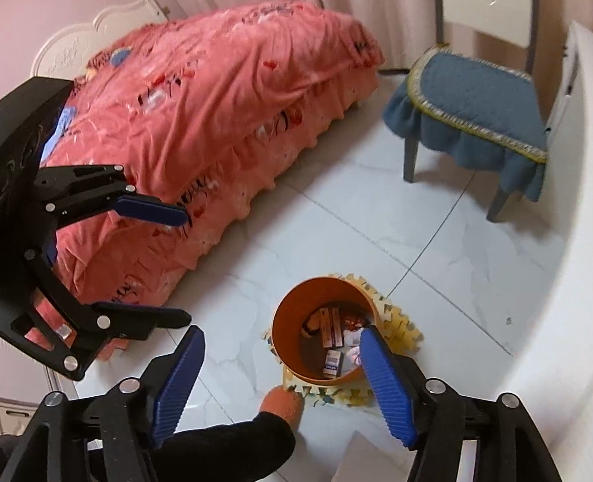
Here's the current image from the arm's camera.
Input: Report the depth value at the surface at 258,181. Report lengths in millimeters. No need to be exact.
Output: 997
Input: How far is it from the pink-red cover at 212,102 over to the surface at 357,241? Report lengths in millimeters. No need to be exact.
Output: 638
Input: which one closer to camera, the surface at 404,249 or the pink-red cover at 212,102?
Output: pink-red cover at 212,102
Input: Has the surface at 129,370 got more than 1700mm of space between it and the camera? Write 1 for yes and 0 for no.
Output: 0
